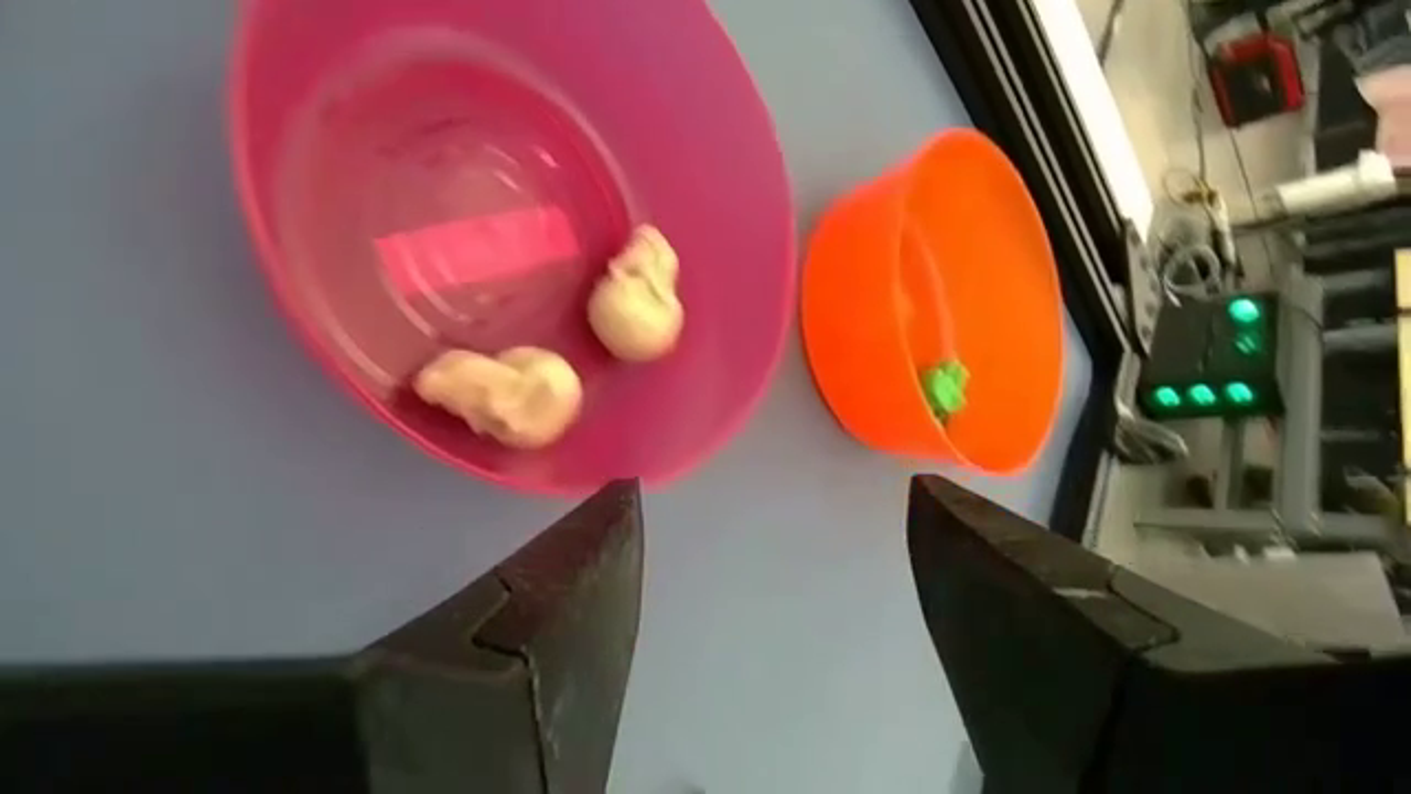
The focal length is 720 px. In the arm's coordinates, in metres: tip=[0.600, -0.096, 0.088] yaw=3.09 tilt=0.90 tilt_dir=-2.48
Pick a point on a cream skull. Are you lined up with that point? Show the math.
Cream skull: at (512, 393)
Where the gripper would land if lowered vertically: (502, 519)
Gap right in the image ≈ -0.009 m
Gap up in the image ≈ 0.026 m
Image right, in the arm's axes = (cos(yaw), sin(yaw)) = (cos(3.09), sin(3.09)) = (-0.999, 0.052)
Image up, in the arm's axes = (-sin(yaw), cos(yaw)) = (-0.052, -0.999)
Move = gap right × image right + gap up × image up = -0.009 × (-0.999, 0.052) + 0.026 × (-0.052, -0.999) = (0.008, -0.026) m
Goal = tip + move = (0.600, -0.096) + (0.008, -0.026) = (0.608, -0.122) m
Length of the move = √(0.008² + (-0.026)²) = 0.027 m
Lined up (within 0.02 m)? 0.027 ≥ 0.02, so no
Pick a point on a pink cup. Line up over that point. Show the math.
Pink cup: at (468, 135)
Where the gripper would land if lowered vertically: (502, 519)
Gap right in the image ≈ -0.017 m
Gap up in the image ≈ 0.087 m
Image right, in the arm's axes = (cos(yaw), sin(yaw)) = (cos(3.09), sin(3.09)) = (-0.999, 0.052)
Image up, in the arm's axes = (-sin(yaw), cos(yaw)) = (-0.052, -0.999)
Move = gap right × image right + gap up × image up = -0.017 × (-0.999, 0.052) + 0.087 × (-0.052, -0.999) = (0.012, -0.088) m
Goal = tip + move = (0.600, -0.096) + (0.012, -0.088) = (0.612, -0.184) m
Length of the move = √(0.012² + (-0.088)²) = 0.089 m
Already lined up (within 0.02 m)? 0.089 ≥ 0.02, so no
